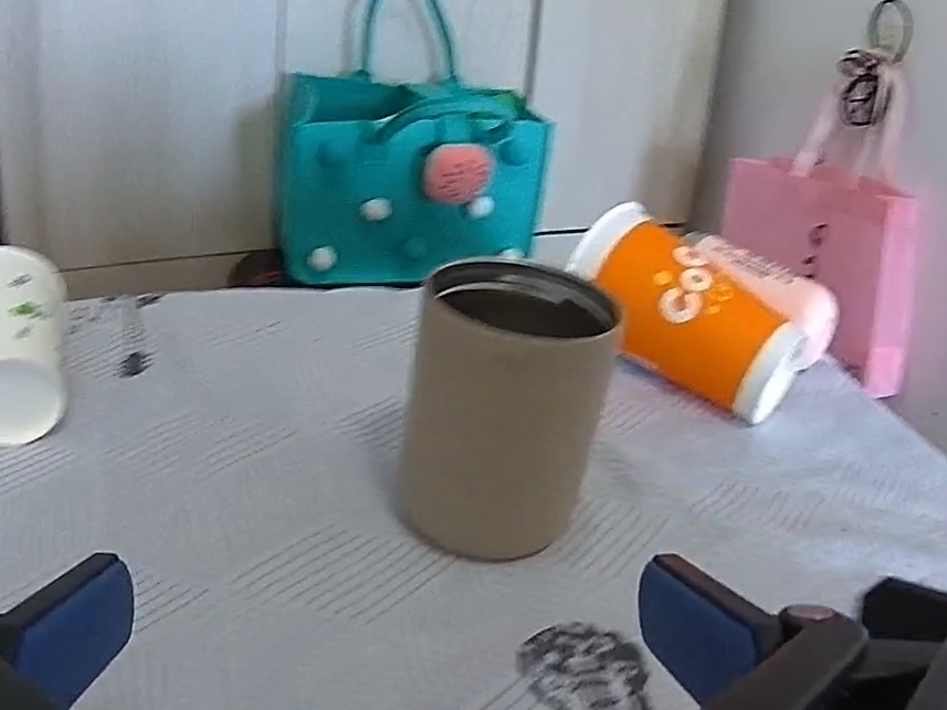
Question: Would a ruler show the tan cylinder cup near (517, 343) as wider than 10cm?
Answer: no

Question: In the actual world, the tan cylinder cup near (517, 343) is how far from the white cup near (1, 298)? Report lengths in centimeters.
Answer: approximately 24.1cm

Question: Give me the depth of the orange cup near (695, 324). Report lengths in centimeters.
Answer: approximately 42.8cm

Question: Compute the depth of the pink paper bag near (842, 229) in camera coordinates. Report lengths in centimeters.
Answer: approximately 90.1cm

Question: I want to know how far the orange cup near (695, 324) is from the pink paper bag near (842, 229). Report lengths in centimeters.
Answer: approximately 64.2cm

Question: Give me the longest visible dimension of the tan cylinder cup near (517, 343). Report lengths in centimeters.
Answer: approximately 11.7cm

